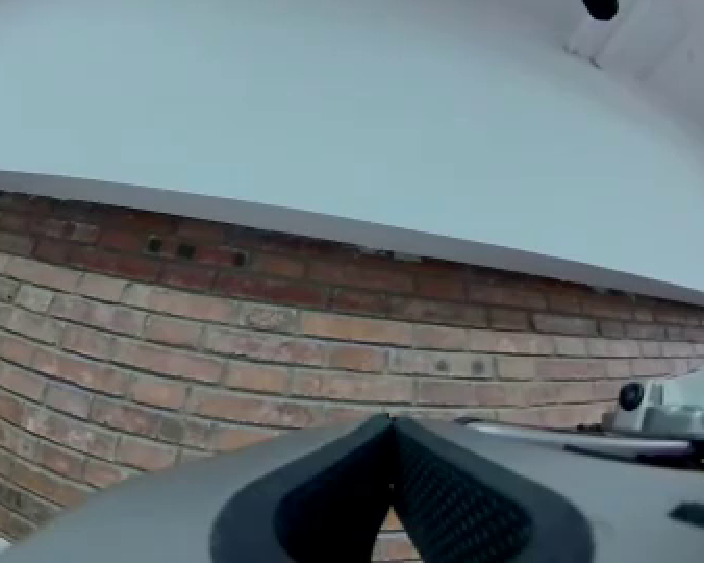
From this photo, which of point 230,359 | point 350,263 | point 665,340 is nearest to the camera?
point 230,359

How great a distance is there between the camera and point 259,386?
1.874 feet

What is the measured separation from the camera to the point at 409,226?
587 millimetres

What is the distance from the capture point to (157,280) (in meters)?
0.613

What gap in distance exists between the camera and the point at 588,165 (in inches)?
31.32

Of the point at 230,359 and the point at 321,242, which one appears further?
the point at 321,242

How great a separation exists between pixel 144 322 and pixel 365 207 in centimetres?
49.3

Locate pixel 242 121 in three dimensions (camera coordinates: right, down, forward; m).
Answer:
(-0.243, -0.342, 0.624)

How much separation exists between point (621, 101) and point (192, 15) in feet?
6.279

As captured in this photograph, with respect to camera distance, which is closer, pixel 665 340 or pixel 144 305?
pixel 144 305

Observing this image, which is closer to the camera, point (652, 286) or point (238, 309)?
point (238, 309)

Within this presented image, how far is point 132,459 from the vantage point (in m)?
0.484

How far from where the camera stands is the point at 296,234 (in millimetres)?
697

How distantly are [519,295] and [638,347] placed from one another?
471 mm

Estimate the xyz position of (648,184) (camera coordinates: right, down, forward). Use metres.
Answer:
(1.108, -0.355, 0.850)

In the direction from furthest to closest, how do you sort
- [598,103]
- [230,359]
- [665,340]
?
[598,103]
[665,340]
[230,359]

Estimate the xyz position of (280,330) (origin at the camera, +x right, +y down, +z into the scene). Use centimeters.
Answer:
(-14.2, 9.7, 61.6)

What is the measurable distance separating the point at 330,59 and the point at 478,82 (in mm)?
479

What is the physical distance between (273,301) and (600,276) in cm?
80.4

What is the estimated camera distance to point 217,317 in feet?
1.988

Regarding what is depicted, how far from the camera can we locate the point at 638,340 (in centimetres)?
73.3

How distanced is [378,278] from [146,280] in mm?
493

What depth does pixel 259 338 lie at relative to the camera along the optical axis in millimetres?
604
